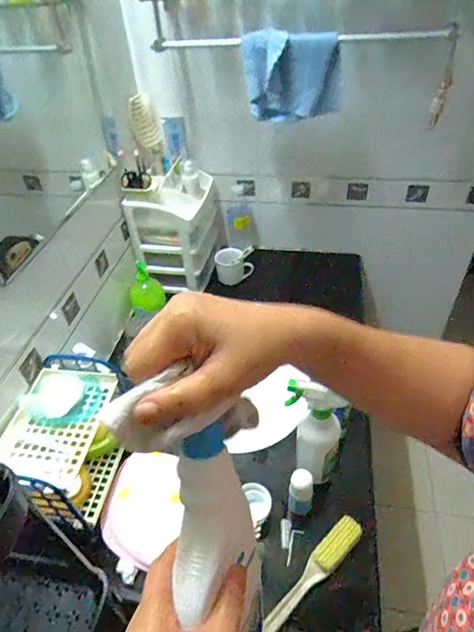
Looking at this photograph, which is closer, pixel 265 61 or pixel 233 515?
pixel 233 515

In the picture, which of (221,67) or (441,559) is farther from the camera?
(441,559)

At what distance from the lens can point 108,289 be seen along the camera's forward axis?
1055 mm

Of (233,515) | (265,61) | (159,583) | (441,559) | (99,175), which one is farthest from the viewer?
(441,559)

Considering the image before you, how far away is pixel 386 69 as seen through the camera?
877 millimetres

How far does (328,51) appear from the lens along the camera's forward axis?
843mm

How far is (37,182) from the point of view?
1.303m

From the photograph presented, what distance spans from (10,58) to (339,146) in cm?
82.6

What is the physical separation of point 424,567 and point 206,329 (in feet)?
5.144

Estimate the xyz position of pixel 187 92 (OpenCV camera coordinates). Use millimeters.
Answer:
(-131, -588, 1105)

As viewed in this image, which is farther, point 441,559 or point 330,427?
point 441,559

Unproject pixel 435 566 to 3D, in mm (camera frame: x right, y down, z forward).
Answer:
(663, 834, 1402)

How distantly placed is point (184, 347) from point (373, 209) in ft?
3.451

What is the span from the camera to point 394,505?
1.439 metres

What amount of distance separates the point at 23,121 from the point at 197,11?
1.847 feet

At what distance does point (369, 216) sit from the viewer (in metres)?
1.196

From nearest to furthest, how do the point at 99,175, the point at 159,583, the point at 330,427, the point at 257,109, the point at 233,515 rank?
the point at 159,583 < the point at 233,515 < the point at 330,427 < the point at 257,109 < the point at 99,175

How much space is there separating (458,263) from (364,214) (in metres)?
0.315

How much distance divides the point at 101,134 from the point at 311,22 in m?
0.581

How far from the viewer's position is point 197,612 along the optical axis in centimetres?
27.8

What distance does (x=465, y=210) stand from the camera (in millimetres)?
1106

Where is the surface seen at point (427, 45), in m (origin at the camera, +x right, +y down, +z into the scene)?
(0.357, -0.509, 0.791)

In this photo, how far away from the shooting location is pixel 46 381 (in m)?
0.726
